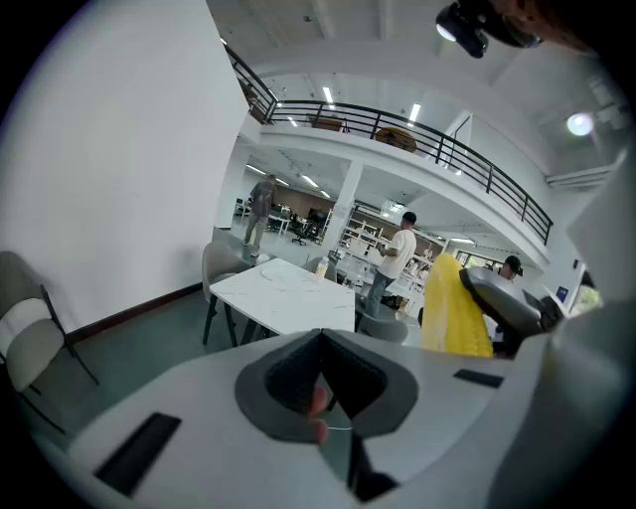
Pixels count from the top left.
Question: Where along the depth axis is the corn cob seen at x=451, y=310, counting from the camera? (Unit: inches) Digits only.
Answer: 3.2

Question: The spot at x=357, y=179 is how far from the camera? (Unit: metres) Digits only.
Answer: 2.533

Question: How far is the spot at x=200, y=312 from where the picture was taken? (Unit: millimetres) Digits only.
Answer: 1218

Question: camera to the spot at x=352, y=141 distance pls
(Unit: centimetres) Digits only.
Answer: 234.2

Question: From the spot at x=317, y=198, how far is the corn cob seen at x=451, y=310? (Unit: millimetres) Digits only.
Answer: 5776

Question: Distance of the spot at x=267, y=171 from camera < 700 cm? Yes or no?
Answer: yes

